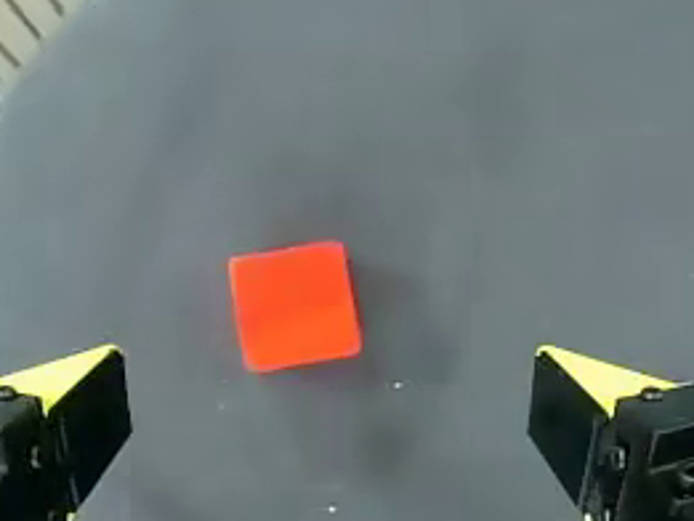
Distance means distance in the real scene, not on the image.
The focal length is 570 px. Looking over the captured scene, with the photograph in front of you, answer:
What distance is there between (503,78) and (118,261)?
14.2cm

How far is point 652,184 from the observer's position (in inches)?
7.21

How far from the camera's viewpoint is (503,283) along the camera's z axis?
175 mm

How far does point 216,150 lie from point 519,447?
0.137m

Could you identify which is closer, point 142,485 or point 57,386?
point 57,386

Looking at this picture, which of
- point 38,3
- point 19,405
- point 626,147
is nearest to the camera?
point 19,405

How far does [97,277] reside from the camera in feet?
0.546

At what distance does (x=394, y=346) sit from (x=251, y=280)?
5.4 cm

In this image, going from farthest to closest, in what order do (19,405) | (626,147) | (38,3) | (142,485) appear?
1. (38,3)
2. (626,147)
3. (142,485)
4. (19,405)

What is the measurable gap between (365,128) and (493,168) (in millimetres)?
44

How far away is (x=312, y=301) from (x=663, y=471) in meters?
0.093

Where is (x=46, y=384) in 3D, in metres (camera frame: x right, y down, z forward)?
(-0.051, 0.023, 0.086)

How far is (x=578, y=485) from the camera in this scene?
0.089 m

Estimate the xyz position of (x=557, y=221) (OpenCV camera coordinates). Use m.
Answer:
(0.070, -0.011, 0.179)

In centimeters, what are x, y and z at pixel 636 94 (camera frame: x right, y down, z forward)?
(11.0, -5.9, 18.6)

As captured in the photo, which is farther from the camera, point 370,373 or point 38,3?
point 38,3

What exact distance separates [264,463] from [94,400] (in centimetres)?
8.0

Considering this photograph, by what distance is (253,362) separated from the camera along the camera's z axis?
138mm

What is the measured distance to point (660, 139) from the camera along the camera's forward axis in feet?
0.608

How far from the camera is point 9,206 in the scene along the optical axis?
166 millimetres

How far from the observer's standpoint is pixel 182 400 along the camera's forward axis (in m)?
0.165

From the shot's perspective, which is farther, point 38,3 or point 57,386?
point 38,3

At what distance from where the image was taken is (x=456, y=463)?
169mm
